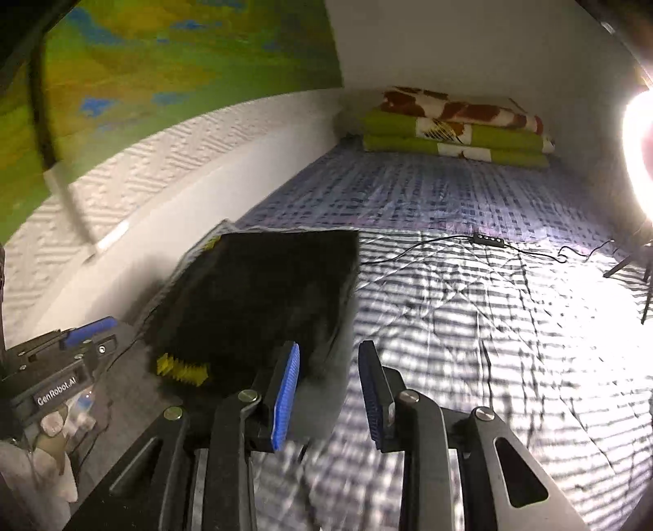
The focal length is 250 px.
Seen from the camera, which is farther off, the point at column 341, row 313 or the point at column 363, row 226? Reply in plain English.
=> The point at column 363, row 226 is farther.
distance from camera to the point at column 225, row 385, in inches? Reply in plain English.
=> Close to 9.1 inches.
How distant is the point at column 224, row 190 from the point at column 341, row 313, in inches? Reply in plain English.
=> It comes to 25.6 inches.
